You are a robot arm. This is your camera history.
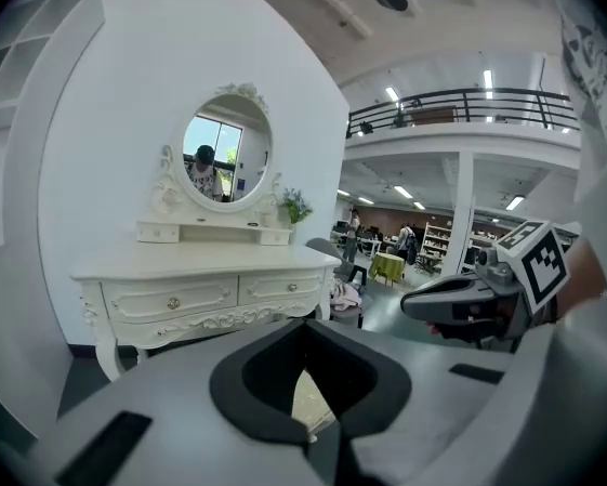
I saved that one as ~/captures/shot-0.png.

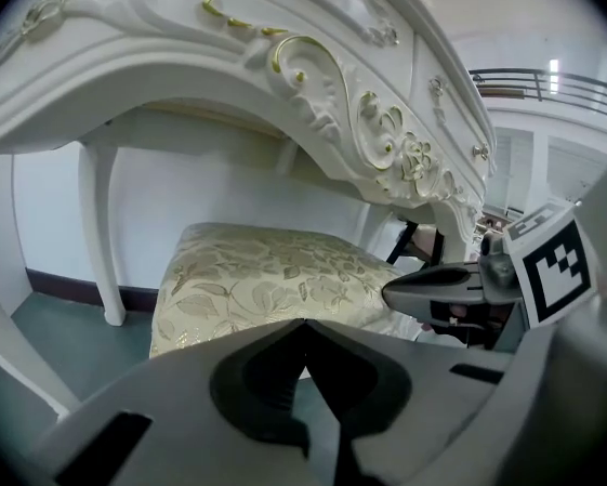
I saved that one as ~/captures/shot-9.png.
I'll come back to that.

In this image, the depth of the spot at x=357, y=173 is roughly 0.109 m.
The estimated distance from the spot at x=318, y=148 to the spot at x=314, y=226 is 0.543 m.
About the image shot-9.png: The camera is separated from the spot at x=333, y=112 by 0.078 m.
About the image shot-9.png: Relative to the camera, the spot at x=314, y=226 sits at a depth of 0.638 m.
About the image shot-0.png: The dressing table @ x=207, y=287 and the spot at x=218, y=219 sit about 0.441 m from each other.
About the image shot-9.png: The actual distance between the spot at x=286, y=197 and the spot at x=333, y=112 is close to 0.474 m.
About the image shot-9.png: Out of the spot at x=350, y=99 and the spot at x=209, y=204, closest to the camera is the spot at x=350, y=99.
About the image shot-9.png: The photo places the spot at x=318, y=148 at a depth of 0.096 m.
